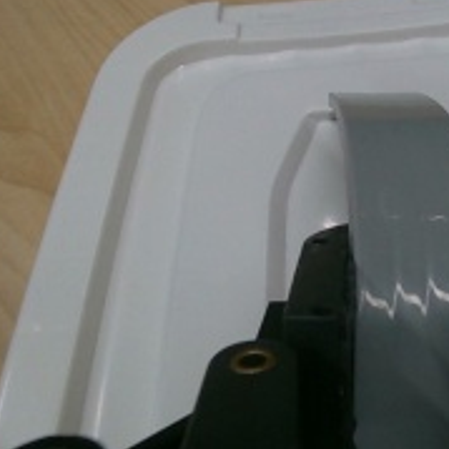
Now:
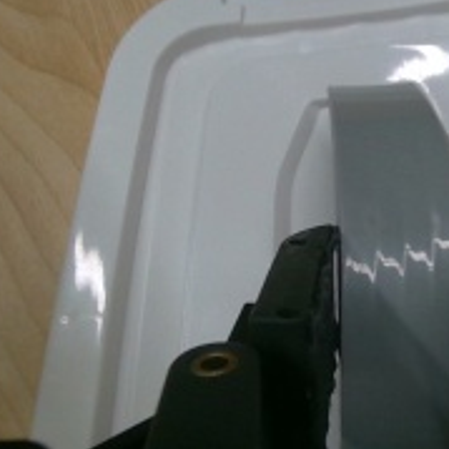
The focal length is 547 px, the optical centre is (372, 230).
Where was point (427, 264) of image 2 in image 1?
moved
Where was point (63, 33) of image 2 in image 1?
[35, 147]
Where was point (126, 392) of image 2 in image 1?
out of view
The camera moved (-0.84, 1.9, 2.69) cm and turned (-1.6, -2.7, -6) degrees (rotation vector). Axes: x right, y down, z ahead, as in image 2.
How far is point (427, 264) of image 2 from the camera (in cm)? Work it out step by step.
In image 1: it moved, so can't triangulate
Depth: about 8.2 cm
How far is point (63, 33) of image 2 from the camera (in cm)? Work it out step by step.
In image 1: (35, 147)
Lens distortion: small
Corrected for the turn = (35, 147) rotated by (1.6, 2.7, 6) degrees = (79, 101)
Shift in y = 101 - 33 = 68 px
Pixels from centre = 101 - 230 = -129 px
Depth = (focal length * move down - pixels from centre * move ahead) / shift = (547 * 1.9 - (-129) * 2.69) / 68 = (1039.3 - (-347.01)) / 68 = 1386.31 / 68 = 20.4 cm
